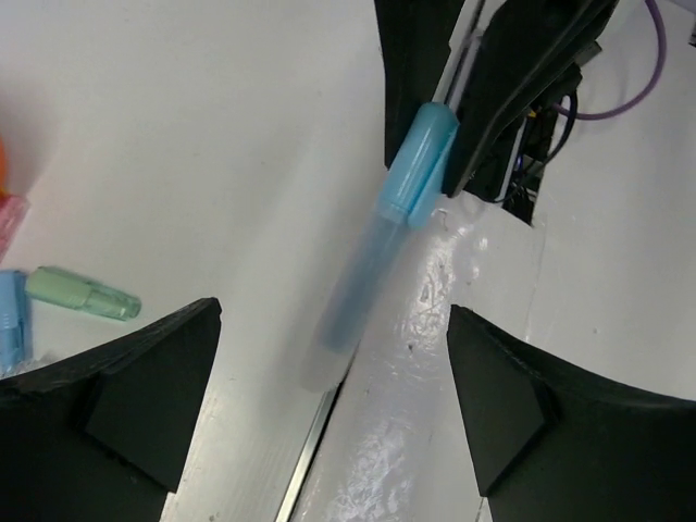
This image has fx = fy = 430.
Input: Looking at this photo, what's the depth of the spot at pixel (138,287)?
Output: 35.9 cm
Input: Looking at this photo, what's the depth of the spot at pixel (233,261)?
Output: 37.9 cm
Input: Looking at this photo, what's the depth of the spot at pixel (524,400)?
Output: 8.4 cm
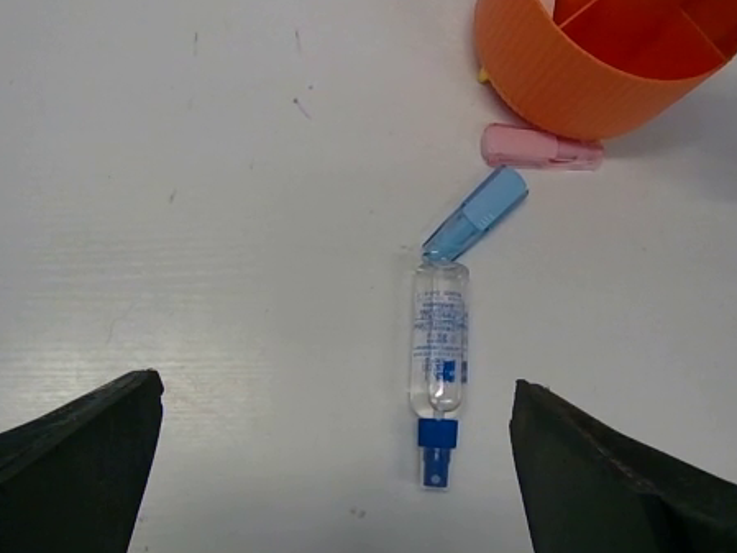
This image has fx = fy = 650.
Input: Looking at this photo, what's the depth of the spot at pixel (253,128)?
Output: 40.3 cm
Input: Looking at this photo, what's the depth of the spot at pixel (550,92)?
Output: 39.0 cm
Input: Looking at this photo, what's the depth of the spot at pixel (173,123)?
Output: 39.3 cm
